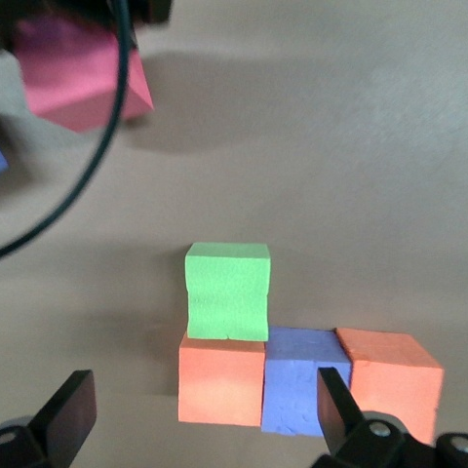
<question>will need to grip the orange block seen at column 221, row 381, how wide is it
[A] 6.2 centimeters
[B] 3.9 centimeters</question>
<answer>A</answer>
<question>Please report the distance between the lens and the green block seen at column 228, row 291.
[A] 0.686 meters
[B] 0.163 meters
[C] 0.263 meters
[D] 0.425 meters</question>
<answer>C</answer>
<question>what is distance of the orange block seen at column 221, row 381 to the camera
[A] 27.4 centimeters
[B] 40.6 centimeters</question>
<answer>A</answer>
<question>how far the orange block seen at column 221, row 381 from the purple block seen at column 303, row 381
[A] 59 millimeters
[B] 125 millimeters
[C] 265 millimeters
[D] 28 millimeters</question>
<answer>A</answer>
